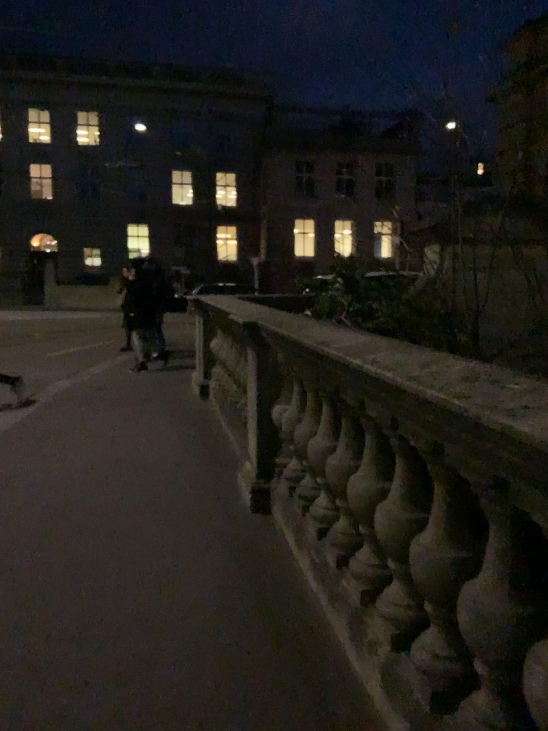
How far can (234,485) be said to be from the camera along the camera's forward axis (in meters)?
3.68

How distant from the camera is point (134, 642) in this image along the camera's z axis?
7.03ft

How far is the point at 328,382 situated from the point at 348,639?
0.91 meters

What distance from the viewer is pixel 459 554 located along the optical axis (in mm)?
1516

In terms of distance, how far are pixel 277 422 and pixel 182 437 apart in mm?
1586

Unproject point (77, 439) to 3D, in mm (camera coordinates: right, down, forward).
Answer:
(-1506, 632, 4711)

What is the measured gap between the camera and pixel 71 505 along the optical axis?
341 centimetres

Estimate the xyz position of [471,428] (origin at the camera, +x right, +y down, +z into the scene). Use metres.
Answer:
(0.38, 0.14, 1.17)

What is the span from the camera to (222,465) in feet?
13.3

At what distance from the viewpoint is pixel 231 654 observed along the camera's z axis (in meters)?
2.07

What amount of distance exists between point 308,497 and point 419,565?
1.21 metres

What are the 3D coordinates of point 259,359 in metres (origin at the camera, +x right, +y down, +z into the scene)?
(-0.08, 0.01, 3.51)

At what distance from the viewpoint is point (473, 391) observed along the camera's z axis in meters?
1.19

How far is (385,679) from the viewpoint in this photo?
178cm

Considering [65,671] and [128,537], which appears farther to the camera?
[128,537]

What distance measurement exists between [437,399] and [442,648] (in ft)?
2.40

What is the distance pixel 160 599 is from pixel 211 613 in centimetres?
24

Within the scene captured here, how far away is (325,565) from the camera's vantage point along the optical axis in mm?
2369

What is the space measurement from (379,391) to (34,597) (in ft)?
5.49
